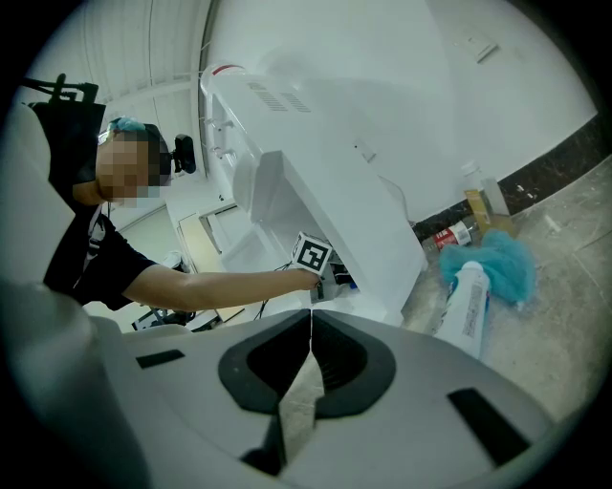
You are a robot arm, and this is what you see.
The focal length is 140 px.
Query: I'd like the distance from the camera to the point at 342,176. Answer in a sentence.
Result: The point at 342,176 sits about 28.1 centimetres away.
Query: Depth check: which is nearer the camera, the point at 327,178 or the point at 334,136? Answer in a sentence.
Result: The point at 327,178 is closest.
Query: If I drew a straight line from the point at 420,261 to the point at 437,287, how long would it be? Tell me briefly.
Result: 8.6 centimetres
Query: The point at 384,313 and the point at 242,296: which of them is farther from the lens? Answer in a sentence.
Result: The point at 242,296 is more distant.
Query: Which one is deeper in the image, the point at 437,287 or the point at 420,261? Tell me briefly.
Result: The point at 420,261, by depth.
